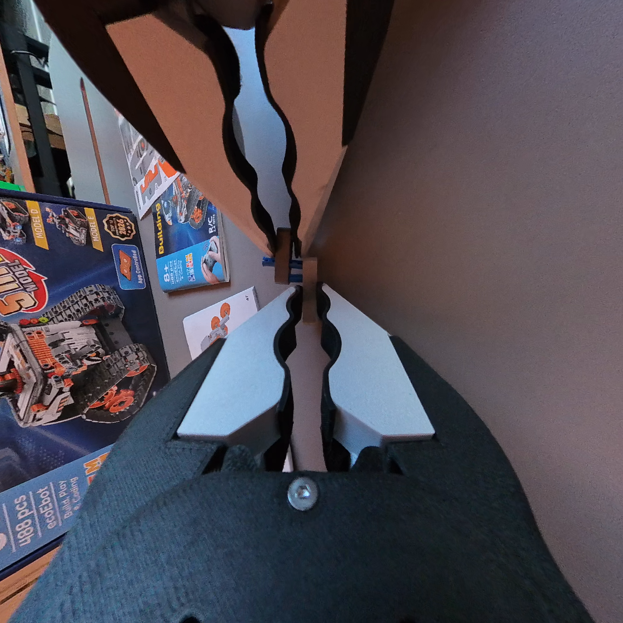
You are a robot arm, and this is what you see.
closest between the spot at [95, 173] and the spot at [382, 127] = The spot at [382, 127].
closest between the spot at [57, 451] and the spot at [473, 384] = The spot at [473, 384].
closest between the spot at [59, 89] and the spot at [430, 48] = The spot at [430, 48].
